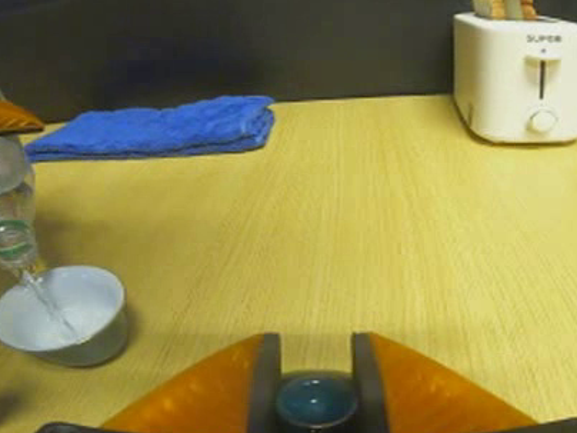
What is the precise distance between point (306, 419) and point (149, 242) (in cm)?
31.1

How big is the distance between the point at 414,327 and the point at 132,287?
20.6cm

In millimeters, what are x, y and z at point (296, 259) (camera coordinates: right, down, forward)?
(6, 37, 342)

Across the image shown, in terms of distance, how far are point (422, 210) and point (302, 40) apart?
1.209 ft

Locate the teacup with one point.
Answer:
(72, 322)

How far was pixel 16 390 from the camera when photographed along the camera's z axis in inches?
9.09

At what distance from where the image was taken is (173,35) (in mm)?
598

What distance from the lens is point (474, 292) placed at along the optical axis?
0.910ft

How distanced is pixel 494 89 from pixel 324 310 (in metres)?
0.333

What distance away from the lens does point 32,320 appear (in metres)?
0.242

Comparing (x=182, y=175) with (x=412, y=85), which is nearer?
(x=182, y=175)

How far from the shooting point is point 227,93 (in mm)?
671

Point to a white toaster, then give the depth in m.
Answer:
[522,76], 0.409 m

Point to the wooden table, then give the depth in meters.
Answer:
(482,263), 0.302 meters

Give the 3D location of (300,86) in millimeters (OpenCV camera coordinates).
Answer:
(17, -220, 659)

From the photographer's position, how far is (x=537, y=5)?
520 mm

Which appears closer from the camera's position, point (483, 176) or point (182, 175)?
point (483, 176)

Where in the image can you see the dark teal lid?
[316,403]

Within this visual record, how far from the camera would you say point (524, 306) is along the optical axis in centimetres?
25.5

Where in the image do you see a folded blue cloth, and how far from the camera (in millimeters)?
[154, 129], 611 millimeters

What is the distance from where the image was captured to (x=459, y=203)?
38.1 cm

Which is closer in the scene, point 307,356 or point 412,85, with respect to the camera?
point 307,356
